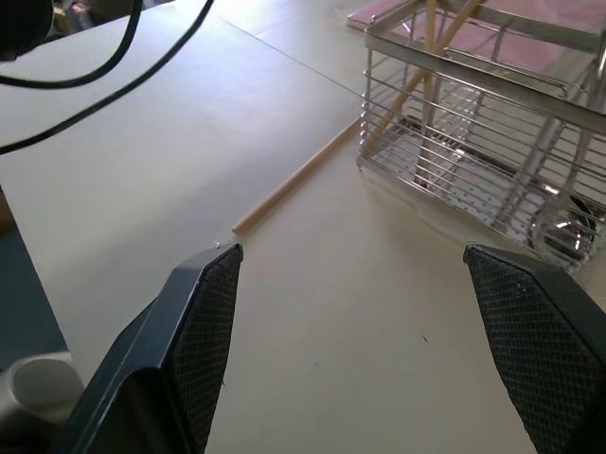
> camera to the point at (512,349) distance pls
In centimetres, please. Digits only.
8
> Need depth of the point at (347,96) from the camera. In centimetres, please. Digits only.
46
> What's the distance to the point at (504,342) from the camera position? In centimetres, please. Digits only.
8
